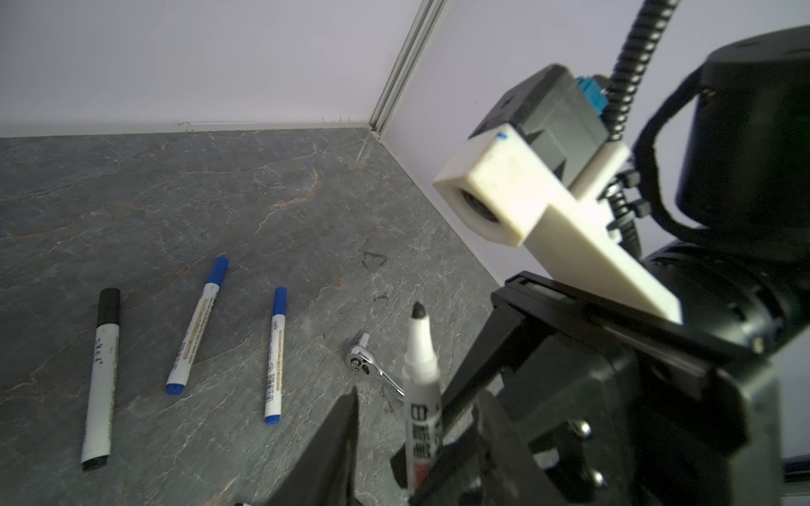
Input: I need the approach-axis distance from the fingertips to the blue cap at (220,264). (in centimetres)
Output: 22.3 centimetres
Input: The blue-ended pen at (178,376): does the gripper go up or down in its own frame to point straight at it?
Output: down
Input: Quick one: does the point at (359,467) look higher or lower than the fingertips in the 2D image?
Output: lower
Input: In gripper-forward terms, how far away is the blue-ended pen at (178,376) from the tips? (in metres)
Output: 0.118 metres
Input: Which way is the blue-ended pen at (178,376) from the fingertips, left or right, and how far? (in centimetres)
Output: left: 20.2 centimetres
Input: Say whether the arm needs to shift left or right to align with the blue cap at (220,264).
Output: left
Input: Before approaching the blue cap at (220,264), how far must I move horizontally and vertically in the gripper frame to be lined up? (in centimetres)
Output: left: 21.2 centimetres and down: 7.2 centimetres
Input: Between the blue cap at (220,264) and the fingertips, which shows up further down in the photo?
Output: the fingertips
